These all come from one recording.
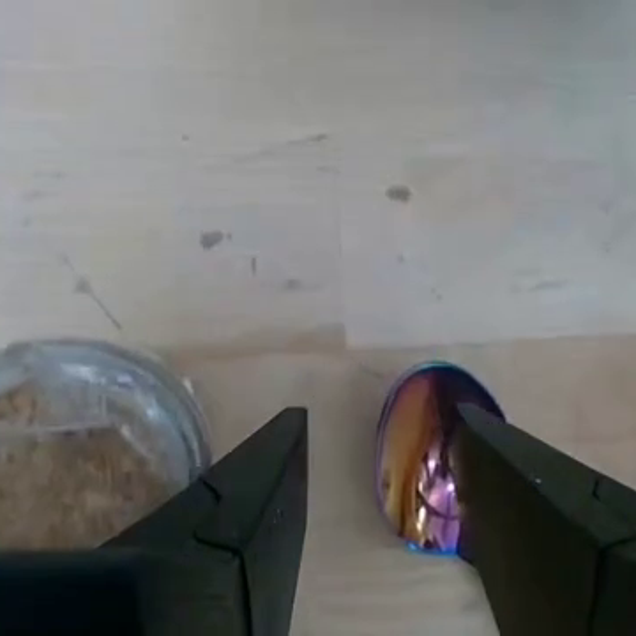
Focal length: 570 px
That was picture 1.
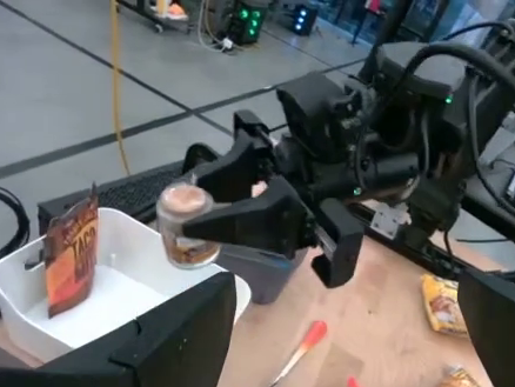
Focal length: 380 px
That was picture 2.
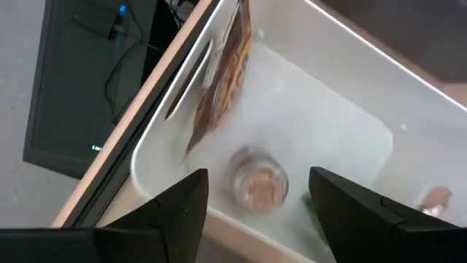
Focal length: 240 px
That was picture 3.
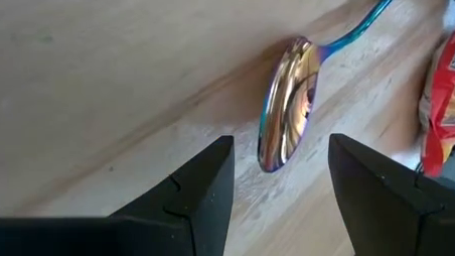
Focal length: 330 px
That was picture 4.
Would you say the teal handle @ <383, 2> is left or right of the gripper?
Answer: Hmm, right.
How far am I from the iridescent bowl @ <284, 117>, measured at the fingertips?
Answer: My estimate: 1.5 centimetres.
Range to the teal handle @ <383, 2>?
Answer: Approximately 18.1 centimetres.
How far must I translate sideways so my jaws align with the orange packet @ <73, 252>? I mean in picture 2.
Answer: For the orange packet @ <73, 252>: 22.7 centimetres to the left.
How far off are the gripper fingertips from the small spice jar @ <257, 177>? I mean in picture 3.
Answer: The fingertips are 4.1 centimetres from the small spice jar @ <257, 177>.
